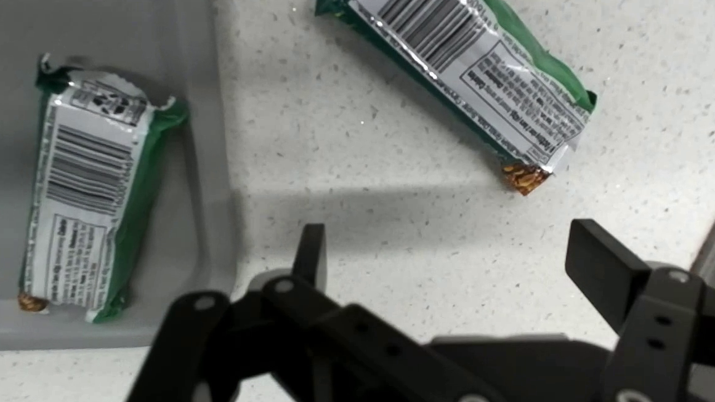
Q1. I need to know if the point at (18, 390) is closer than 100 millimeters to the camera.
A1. no

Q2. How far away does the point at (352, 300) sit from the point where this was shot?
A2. 252 millimeters

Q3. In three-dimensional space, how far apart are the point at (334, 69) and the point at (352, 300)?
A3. 129 millimeters

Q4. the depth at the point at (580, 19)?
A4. 179 millimeters

